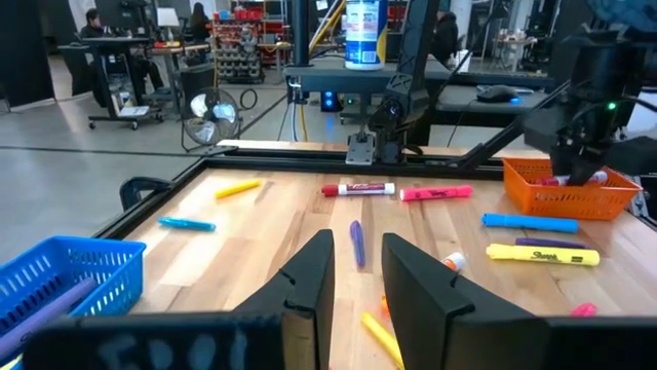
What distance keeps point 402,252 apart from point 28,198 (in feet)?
9.535

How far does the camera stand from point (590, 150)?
407 millimetres

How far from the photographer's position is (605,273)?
368 mm

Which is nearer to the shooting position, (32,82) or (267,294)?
(267,294)

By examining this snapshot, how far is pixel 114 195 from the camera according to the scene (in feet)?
7.287

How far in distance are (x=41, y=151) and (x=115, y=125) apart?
2.734 ft

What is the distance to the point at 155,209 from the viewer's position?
1.630 ft

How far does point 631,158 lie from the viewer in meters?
0.376

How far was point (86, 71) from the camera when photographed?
3723mm

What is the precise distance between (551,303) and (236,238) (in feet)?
1.191

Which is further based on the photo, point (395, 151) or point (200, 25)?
point (200, 25)

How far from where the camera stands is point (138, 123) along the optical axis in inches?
146.42

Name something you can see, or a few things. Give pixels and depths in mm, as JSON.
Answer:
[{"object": "orange basket", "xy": [561, 190], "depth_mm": 446}]

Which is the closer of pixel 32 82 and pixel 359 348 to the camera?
pixel 359 348

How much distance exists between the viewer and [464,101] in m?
0.878

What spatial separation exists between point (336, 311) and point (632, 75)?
43.0 cm

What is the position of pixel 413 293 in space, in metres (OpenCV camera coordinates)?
(0.019, 0.024, 0.076)

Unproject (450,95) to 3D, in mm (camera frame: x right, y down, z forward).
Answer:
(343, -268, 957)
